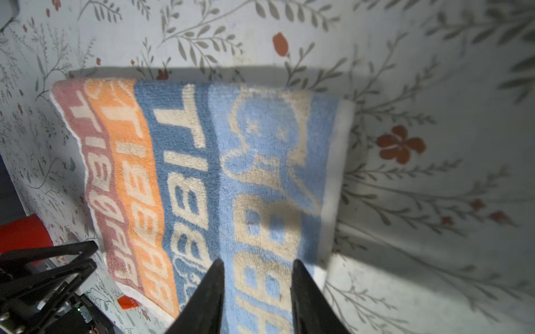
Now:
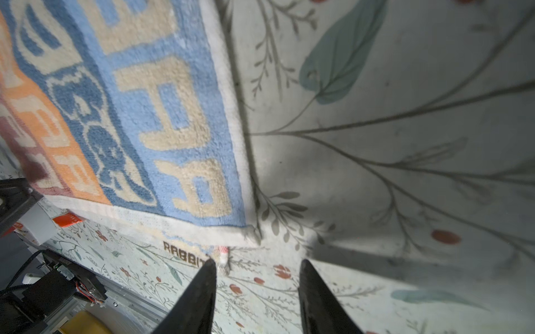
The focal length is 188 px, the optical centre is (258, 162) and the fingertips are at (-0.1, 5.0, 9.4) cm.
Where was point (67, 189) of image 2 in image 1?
[141, 288]
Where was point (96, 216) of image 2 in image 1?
[157, 315]
